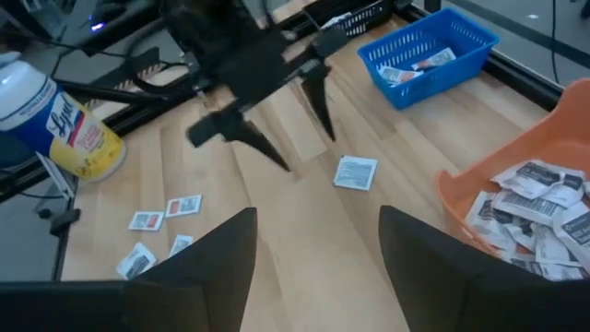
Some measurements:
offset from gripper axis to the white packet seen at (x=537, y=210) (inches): right 8.7, down 3.2
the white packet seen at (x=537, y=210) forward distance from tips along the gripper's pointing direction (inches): 6.0
